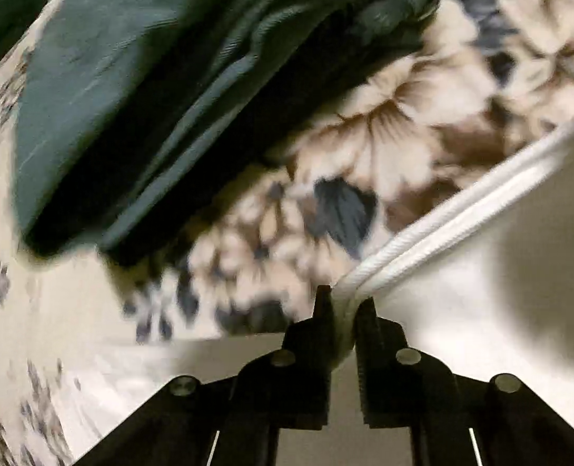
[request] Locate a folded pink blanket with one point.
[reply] I can't tell, because I don't see any folded pink blanket.
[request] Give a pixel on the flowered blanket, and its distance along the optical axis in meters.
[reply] (391,148), 0.242 m
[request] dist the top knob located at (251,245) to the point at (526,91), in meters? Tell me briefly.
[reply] I can't find the top knob in this picture.
